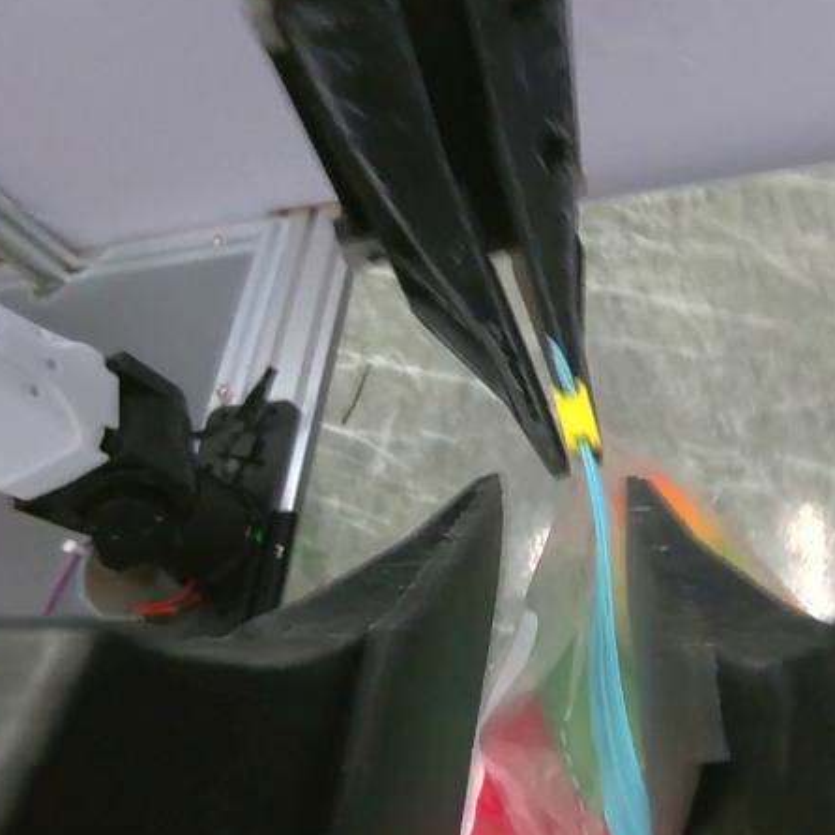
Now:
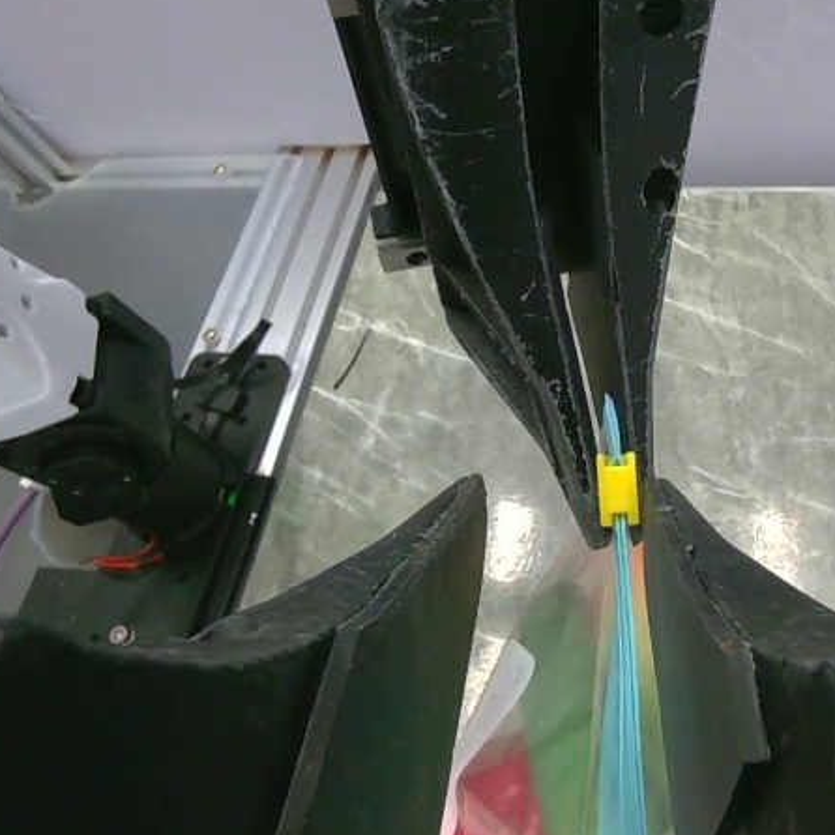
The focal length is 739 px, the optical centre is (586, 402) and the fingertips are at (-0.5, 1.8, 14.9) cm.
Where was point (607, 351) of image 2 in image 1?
[536, 296]
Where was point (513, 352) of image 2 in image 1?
[460, 313]
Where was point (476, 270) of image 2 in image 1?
[414, 244]
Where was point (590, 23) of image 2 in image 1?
[465, 22]
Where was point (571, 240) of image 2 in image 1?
[495, 214]
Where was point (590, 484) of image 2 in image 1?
[539, 413]
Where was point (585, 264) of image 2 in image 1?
[518, 231]
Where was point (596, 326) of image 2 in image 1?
[527, 279]
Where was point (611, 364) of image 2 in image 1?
[541, 306]
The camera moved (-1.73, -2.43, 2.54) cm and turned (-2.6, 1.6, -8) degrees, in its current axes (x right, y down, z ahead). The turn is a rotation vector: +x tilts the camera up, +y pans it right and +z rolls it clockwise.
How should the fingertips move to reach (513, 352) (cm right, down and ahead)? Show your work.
In image 1: (460, 313)
Lens distortion: small
Without the rotation = (460, 313) rotated by (2.6, -1.6, 8) degrees = (454, 260)
Parallax in y = 260 - 352 = -92 px
Pixels from centre = 260 - 402 = -142 px
Depth = (focal length * move down - pixels from centre * move ahead) / parallax = (739 * (-2.43) - (-142) * 2.54) / (-92) = (-1795.77 - (-360.68)) / (-92) = -1435.09 / (-92) = 15.6 cm
Right of the camera = (x - centre x) * depth / focal length = (513 - 586) * 15.6 / 739 = -1.5 cm
Down from the camera = (y - centre y) * depth / focal length = (352 - 402) * 15.6 / 739 = -1.1 cm
Offset = (right, down, depth) - fingertips = (-1.5, -1.1, 15.6) - (-0.5, 1.8, 14.9) = (-1.0, -2.9, 0.7) cm
If I closed now, would that point be between the fingertips? no
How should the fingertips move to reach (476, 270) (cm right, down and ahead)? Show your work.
In image 1: (414, 244)
Lens distortion: small
Without the rotation = (414, 244) rotated by (2.6, -1.6, 8) degrees = (417, 183)
Parallax in y = 183 - 270 = -87 px
Pixels from centre = 183 - 402 = -219 px
Depth = (focal length * move down - pixels from centre * move ahead) / parallax = (739 * (-2.43) - (-219) * 2.54) / (-87) = (-1795.77 - (-556.26)) / (-87) = -1239.51 / (-87) = 14.2 cm
Right of the camera = (x - centre x) * depth / focal length = (476 - 586) * 14.2 / 739 = -2.1 cm
Down from the camera = (y - centre y) * depth / focal length = (270 - 402) * 14.2 / 739 = -2.5 cm
Offset = (right, down, depth) - fingertips = (-2.1, -2.5, 14.2) - (-0.5, 1.8, 14.9) = (-1.6, -4.3, -0.7) cm
If I closed now, would that point be between the fingertips? no
